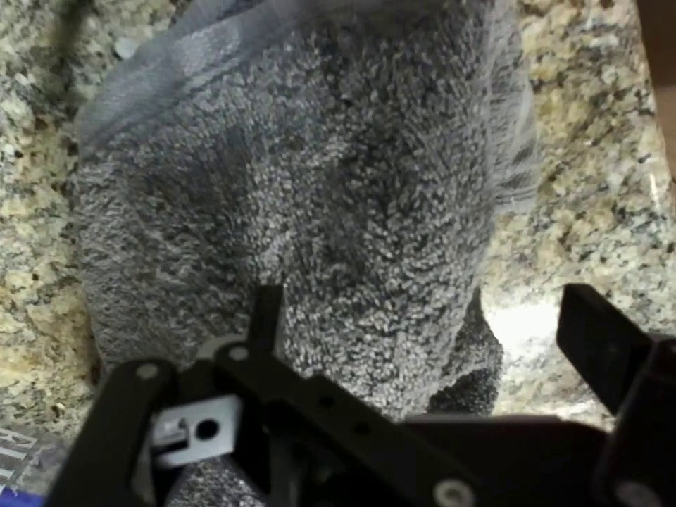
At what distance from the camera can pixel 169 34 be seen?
0.629 feet

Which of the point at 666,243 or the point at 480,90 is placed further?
the point at 666,243

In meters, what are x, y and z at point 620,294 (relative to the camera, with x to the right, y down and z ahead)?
(0.143, 0.021, 0.265)

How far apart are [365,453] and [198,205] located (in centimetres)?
11.8

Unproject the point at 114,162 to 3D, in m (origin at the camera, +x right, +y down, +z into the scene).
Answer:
(-0.080, -0.033, 0.184)

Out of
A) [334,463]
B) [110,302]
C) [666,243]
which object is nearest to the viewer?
[334,463]

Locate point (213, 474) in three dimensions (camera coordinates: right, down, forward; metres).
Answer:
(-0.045, 0.081, 0.188)

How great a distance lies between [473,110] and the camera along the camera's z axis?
0.16m

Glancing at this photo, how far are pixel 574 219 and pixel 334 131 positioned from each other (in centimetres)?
14.2

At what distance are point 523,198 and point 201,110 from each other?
0.497 feet

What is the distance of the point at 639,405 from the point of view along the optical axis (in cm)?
9.2

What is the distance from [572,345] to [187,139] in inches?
5.50

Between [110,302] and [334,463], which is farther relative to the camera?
[110,302]

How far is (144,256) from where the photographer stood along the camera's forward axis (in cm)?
19.3

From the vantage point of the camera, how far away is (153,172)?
0.18 m

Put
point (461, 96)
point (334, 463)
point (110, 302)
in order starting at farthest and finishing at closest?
point (110, 302) > point (461, 96) > point (334, 463)

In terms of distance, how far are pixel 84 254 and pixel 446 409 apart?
0.534 feet

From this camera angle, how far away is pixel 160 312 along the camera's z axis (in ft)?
0.65

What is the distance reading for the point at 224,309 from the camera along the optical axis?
17.3 centimetres

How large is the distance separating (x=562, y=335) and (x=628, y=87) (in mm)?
125

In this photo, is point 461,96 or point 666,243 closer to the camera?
point 461,96

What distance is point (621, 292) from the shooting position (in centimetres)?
26.5

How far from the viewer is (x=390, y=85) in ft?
0.53
